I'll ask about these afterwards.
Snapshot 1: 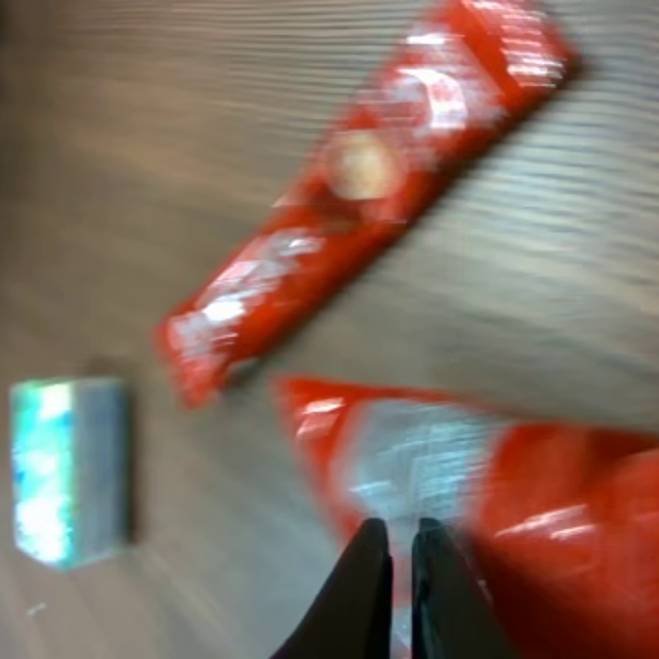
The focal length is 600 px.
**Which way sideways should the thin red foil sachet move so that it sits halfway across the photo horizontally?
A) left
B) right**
A

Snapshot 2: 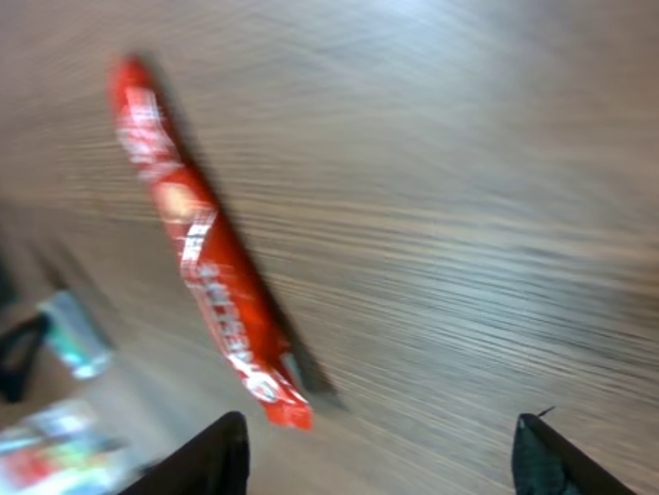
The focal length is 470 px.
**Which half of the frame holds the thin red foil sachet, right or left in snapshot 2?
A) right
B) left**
B

